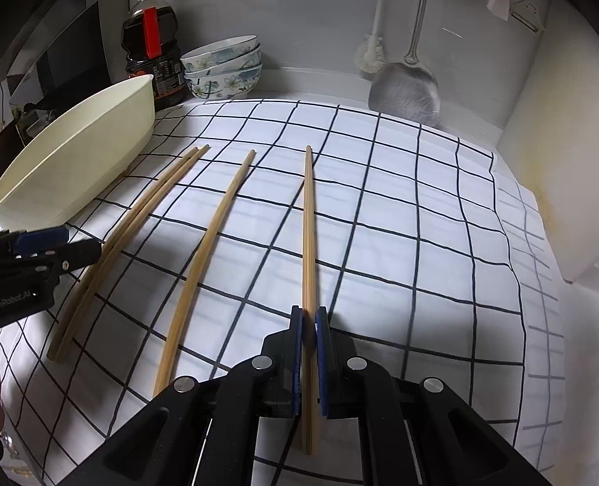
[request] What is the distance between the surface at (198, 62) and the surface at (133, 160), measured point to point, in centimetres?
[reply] 15.5 centimetres
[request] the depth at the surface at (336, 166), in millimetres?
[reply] 213 millimetres
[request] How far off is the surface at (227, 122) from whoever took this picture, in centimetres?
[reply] 25.5 centimetres
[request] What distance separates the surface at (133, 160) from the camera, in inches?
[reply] 8.4 inches
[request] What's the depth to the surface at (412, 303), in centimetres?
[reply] 13.3 centimetres
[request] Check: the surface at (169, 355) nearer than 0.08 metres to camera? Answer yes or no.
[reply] No
